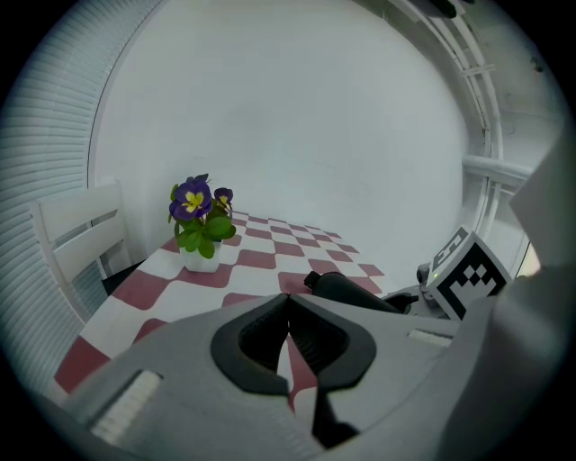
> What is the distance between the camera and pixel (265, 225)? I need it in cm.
50.4 cm
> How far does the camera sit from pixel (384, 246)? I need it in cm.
84.8 cm
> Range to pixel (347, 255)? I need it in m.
0.445 m
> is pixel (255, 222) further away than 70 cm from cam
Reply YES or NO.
NO
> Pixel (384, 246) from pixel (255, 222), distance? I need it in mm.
897 mm
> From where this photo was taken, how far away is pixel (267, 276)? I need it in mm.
246 mm
